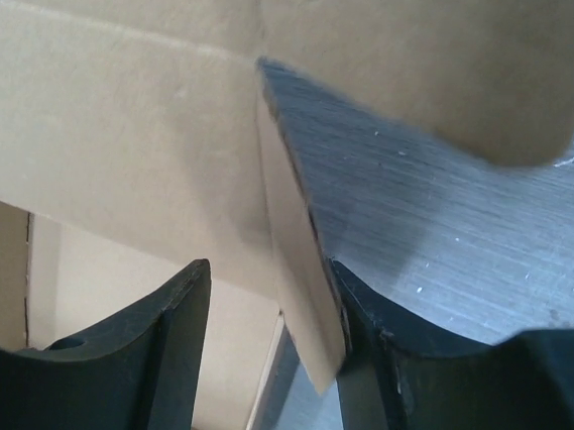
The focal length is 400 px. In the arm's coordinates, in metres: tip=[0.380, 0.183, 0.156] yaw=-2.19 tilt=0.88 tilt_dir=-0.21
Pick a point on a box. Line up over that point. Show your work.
Box: at (39, 279)
Where the gripper would land: (355, 228)
Error right in the picture ≈ -0.304 m
Error up in the picture ≈ -0.062 m
Picture right, in the arm's axes = (cos(yaw), sin(yaw)) = (cos(-2.19), sin(-2.19)) = (-0.580, -0.814)
Picture up, in the arm's axes = (-sin(yaw), cos(yaw)) = (0.814, -0.580)
Move = error right * picture right + error up * picture up = -0.304 * (-0.580, -0.814) + (-0.062) * (0.814, -0.580) = (0.126, 0.283) m
New position = tip + move = (0.380, 0.183) + (0.126, 0.283) = (0.506, 0.466) m
Distance to move = sqrt(0.126^2 + 0.283^2) = 0.310 m
Lined up to begin with (within 0.02 m)? 0.310 >= 0.02, so no
